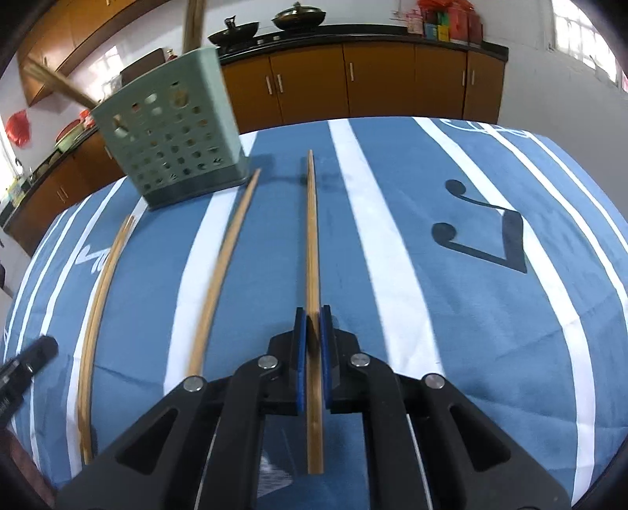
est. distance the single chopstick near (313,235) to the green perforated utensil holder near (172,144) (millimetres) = 159
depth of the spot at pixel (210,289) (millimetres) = 151
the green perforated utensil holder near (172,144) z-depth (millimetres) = 180
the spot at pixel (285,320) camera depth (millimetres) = 133
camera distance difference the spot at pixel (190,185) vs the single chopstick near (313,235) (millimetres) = 54
